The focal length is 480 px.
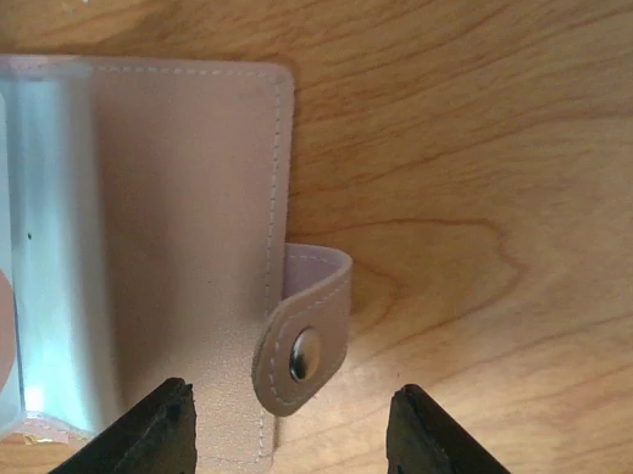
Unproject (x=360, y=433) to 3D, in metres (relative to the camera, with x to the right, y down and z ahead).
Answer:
(0.012, 0.052, 0.126)

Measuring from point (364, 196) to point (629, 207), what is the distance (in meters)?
0.058

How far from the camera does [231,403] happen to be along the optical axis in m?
0.124

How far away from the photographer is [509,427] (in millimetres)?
122

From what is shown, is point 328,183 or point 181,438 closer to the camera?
point 181,438

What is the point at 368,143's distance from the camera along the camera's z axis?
0.111m

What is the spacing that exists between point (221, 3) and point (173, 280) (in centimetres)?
6.7

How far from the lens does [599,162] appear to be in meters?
0.107

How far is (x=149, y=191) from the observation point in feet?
0.381

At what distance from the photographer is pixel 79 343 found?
12.1cm

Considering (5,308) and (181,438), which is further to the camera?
(5,308)

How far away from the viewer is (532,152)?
10.8 cm

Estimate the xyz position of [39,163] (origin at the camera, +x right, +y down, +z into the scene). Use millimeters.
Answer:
(-68, -18, 114)

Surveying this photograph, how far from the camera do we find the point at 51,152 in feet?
0.370

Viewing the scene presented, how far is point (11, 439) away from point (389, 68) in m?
0.150

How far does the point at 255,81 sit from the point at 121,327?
0.071 meters

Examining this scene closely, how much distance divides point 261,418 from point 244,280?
0.038 metres

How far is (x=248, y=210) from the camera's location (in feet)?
0.380

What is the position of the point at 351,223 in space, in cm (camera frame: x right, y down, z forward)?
(0.8, -0.3, 11.5)
